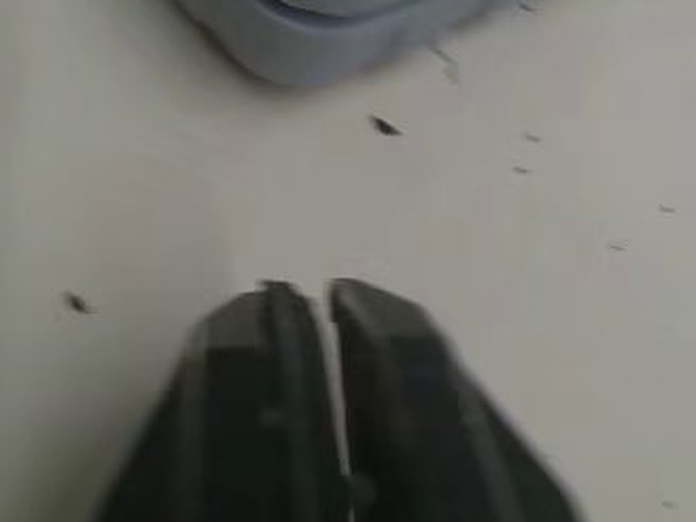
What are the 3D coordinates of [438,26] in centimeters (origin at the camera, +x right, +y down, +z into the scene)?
(1.5, -4.1, 14.4)

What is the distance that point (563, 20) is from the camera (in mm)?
162

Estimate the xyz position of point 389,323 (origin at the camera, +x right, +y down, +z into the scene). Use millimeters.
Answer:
(4, 6, 81)

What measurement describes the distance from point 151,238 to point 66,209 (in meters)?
0.013

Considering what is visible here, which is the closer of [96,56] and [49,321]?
[49,321]

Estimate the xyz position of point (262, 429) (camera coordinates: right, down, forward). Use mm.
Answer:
(-7, 14, 68)

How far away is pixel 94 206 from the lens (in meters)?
0.115

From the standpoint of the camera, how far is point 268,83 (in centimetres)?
13.4

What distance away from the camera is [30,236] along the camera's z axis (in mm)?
110

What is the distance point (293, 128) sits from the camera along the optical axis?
5.20 inches

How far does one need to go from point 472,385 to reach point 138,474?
31mm

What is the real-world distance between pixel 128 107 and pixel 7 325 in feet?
0.129

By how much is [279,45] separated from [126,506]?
79 mm

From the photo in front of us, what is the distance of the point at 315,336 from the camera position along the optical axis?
8.4 cm

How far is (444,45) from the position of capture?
150 mm

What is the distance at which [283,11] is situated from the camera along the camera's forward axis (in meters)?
0.121

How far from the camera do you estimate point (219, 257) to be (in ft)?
0.380
